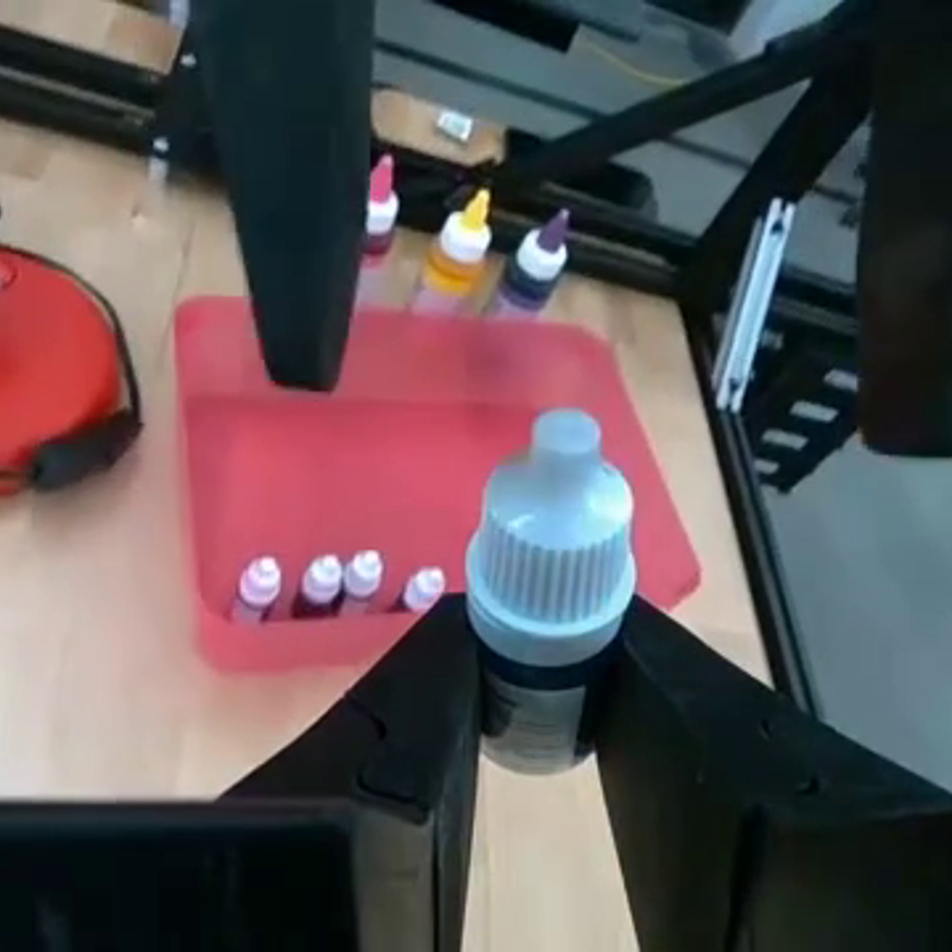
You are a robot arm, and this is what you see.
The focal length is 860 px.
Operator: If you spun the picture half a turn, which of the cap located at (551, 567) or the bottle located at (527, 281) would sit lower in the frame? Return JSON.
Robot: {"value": "the bottle"}
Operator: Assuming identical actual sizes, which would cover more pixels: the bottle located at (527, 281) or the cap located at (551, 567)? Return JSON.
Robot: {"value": "the cap"}
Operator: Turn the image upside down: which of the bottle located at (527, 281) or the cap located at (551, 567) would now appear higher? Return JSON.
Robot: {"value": "the cap"}
